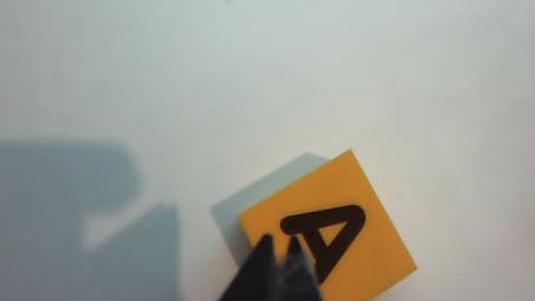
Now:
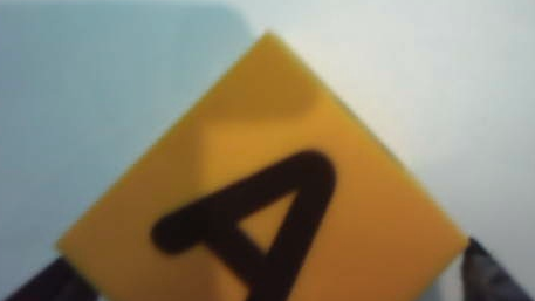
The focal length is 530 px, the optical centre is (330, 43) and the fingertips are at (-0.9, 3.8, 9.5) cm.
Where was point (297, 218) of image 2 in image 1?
[345, 234]
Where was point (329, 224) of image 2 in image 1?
[358, 241]
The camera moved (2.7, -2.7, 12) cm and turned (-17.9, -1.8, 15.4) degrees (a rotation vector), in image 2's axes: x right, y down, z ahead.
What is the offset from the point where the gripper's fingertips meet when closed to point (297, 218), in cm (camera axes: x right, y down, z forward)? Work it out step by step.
In image 1: (345, 234)
Lens distortion: small
Corrected for the turn = (345, 234) rotated by (17.9, 1.8, -15.4) degrees = (386, 51)
Shift in y = 51 - 218 = -167 px
Pixels from centre = 51 - 43 = 8 px
Depth = (focal length × move down - pixels from centre × move ahead) / shift = (530 × (-2.7) - 8 × 12) / (-167) = (-1431 - 96) / (-167) = -1527 / (-167) = 9.1 cm
Right of the camera = (x - centre x) × depth / focal length = (297 - 330) × 9.1 / 530 = -0.6 cm
Down from the camera = (y - centre y) × depth / focal length = (218 - 43) × 9.1 / 530 = 3.0 cm
From the fingertips = (right, down, depth) - fingertips = (-0.6, 3.0, 9.1) - (-0.9, 3.8, 9.5) = (0.3, -0.8, -0.4) cm
Between the fingers? yes
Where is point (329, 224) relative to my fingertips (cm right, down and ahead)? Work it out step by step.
In image 1: (358, 241)
Lens distortion: small
Corrected for the turn = (358, 241) rotated by (17.9, 1.8, -15.4) degrees = (400, 54)
Shift in y = 54 - 224 = -170 px
Pixels from centre = 54 - 43 = 11 px
Depth = (focal length × move down - pixels from centre × move ahead) / shift = (530 × (-2.7) - 11 × 12) / (-170) = (-1431 - 132) / (-170) = -1563 / (-170) = 9.2 cm
Right of the camera = (x - centre x) × depth / focal length = (329 - 330) × 9.2 / 530 = 0.0 cm
Down from the camera = (y - centre y) × depth / focal length = (224 - 43) × 9.2 / 530 = 3.1 cm
From the fingertips = (right, down, depth) - fingertips = (0.0, 3.1, 9.2) - (-0.9, 3.8, 9.5) = (0.9, -0.7, -0.3) cm
Between the fingers? yes
